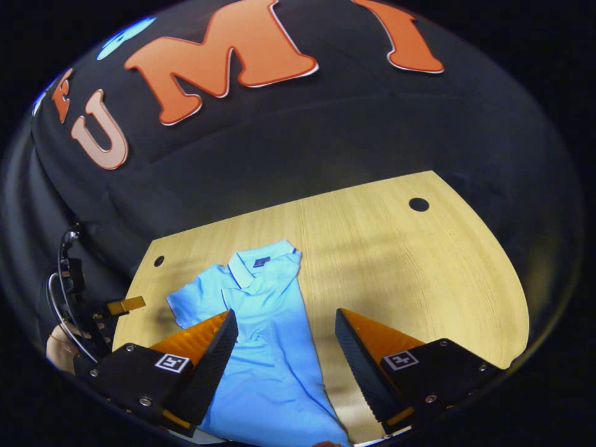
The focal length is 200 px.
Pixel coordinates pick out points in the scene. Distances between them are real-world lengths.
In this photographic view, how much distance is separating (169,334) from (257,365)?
0.258 m

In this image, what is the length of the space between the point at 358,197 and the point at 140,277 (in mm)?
799

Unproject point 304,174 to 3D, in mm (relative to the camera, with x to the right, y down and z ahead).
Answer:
(19, -148, 517)

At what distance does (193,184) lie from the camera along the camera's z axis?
502mm

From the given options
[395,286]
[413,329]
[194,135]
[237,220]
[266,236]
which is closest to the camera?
[413,329]

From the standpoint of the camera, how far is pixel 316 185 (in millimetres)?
554

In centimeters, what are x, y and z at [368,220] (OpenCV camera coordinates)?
(16.8, -1.0, 45.0)

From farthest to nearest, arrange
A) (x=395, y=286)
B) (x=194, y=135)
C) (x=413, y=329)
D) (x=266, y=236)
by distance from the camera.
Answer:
(x=266, y=236) → (x=194, y=135) → (x=395, y=286) → (x=413, y=329)

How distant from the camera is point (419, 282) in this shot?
28.6 centimetres

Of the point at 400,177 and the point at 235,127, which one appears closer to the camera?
the point at 235,127

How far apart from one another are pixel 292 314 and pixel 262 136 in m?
0.423

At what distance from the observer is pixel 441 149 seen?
16.99 inches

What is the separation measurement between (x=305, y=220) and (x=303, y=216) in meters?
0.020

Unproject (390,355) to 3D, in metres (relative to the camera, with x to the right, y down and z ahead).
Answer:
(0.046, 0.070, 0.067)

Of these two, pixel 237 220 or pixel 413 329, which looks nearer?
pixel 413 329

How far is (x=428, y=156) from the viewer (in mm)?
466

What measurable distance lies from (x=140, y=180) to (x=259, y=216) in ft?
1.343

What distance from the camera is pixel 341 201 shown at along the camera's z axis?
0.534 m

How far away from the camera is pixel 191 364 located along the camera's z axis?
0.191 feet

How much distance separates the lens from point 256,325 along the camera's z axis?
314 mm

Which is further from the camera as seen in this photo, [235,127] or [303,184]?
[303,184]

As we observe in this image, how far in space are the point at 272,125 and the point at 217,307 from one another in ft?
1.529

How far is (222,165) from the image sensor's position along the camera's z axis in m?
0.464
